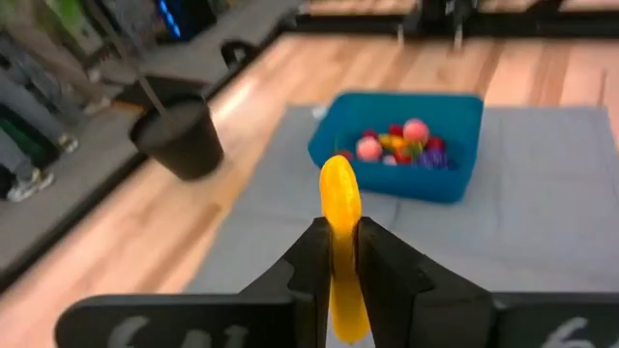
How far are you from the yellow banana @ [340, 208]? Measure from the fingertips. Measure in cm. 1.1 cm.
